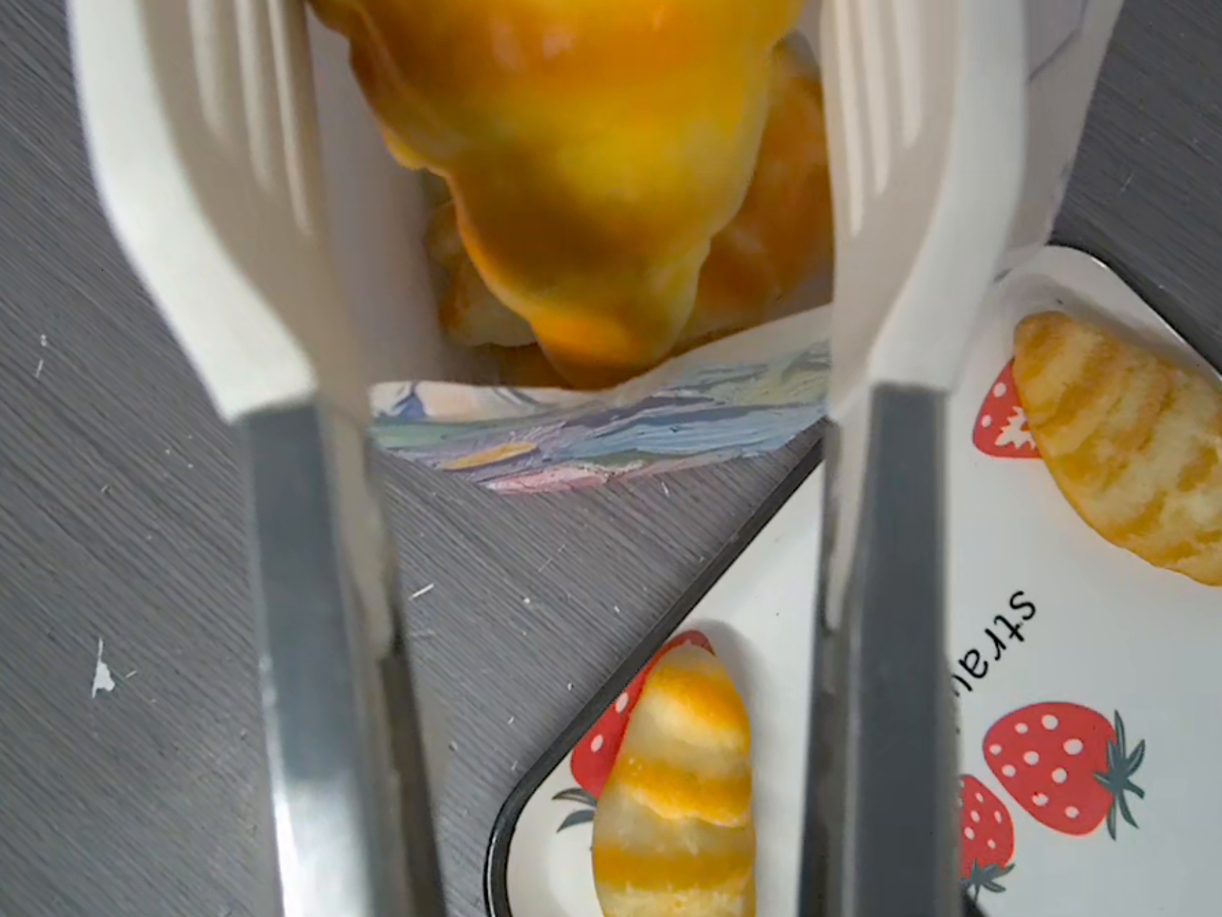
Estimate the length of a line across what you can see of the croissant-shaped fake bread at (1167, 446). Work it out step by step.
Real span ~ 6.9 cm
Edges: (1122, 546), (1201, 373)
Span in pixels = sqrt((1201 - 1122)**2 + (546 - 373)**2) = 190 px
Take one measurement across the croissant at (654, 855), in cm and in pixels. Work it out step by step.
Real span ~ 5.7 cm
Edges: (593, 855), (753, 855)
Span in pixels = 753 - 593 = 160 px
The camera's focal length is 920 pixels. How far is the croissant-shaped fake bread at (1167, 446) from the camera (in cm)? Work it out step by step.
Depth = focal length * real span / span in pixels = 920 * 6.9 / 190 = 33.4 cm
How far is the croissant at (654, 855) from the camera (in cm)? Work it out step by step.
Depth = focal length * real span / span in pixels = 920 * 5.7 / 160 = 32.8 cm
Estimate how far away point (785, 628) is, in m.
0.373
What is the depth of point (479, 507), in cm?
38.2
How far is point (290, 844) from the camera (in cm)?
6.4
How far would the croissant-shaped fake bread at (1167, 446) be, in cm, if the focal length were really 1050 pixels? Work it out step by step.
Depth = focal length * real span / span in pixels = 1050 * 6.9 / 190 = 38.1 cm
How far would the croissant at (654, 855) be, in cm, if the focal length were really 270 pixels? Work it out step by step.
Depth = focal length * real span / span in pixels = 270 * 5.7 / 160 = 9.6 cm
